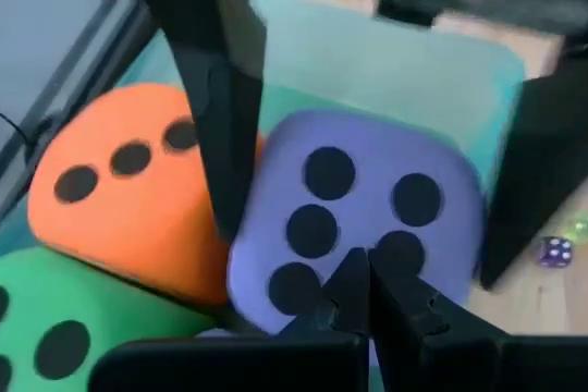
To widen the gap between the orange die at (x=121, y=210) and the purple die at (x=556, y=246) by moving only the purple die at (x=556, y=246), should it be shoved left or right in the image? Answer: right
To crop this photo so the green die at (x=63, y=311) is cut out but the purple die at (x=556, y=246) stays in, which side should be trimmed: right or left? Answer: left
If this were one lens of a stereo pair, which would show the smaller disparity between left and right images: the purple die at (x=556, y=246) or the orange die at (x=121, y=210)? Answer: the purple die
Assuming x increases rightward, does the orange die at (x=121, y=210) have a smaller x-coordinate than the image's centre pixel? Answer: yes
